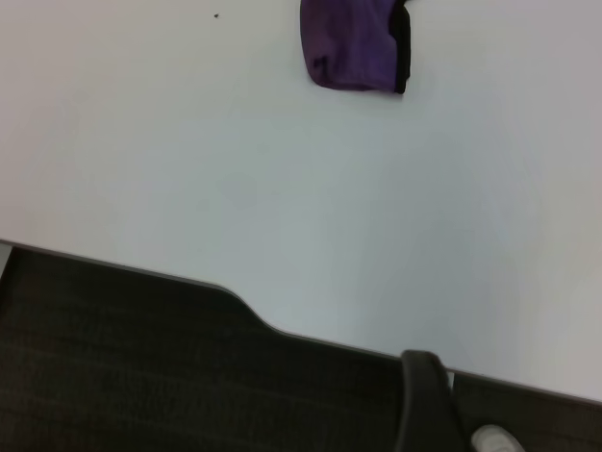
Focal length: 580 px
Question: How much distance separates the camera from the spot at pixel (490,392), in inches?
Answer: 51.8 in

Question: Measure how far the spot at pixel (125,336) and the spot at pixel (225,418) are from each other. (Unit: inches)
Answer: 11.9 in

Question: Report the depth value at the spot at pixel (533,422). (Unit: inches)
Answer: 50.9 in

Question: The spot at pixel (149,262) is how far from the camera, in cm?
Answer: 46.1 cm

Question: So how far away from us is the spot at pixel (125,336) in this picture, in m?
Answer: 1.365 m

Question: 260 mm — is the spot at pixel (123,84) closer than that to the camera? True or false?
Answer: false

